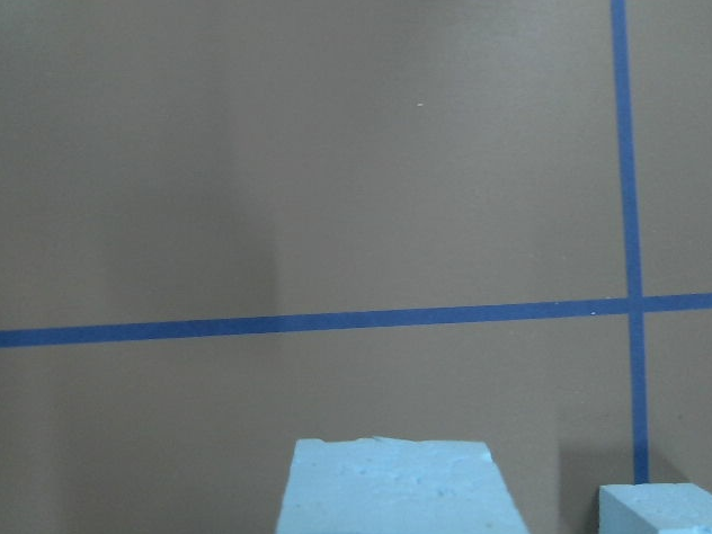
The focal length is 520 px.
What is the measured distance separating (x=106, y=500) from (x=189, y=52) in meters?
0.27

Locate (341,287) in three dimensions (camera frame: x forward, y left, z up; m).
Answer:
(0.318, 0.009, -0.013)

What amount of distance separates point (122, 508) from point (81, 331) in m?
0.11

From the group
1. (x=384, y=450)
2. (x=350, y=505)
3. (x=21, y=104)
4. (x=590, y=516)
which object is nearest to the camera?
(x=350, y=505)

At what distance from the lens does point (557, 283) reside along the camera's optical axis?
32.7 centimetres

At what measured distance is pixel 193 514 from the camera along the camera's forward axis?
313 millimetres

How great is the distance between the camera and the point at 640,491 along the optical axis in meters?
0.32

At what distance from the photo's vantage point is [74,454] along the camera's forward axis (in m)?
0.31

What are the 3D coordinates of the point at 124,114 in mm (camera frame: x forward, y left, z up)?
(310, 137, 90)

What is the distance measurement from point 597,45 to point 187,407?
338mm

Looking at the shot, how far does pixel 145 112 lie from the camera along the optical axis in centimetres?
31.1

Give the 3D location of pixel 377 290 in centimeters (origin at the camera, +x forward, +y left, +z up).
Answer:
(32.0, -1.3, -1.4)

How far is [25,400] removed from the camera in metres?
0.31

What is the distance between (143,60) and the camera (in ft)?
1.02

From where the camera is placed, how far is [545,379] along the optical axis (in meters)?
0.33

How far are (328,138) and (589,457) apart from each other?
25.8 cm

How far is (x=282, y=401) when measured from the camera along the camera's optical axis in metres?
0.32

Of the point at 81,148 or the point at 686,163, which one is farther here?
the point at 686,163

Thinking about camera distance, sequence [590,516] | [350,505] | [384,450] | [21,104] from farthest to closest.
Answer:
1. [590,516]
2. [21,104]
3. [384,450]
4. [350,505]

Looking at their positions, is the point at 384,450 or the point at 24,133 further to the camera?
the point at 24,133

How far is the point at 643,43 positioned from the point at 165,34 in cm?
29.7

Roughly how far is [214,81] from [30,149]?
0.11 metres

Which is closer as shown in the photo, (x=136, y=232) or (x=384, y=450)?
(x=384, y=450)
